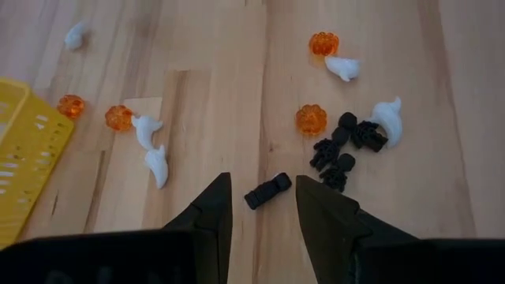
Q: Which way to the yellow bin @ (23, 161) from the tool tip, left or right?
[A] left [B] right
A: A
Q: How far away does the yellow bin @ (23, 161) sit from the point where this was shot?
[A] 42 cm [B] 20 cm [C] 29 cm [D] 61 cm
A: B
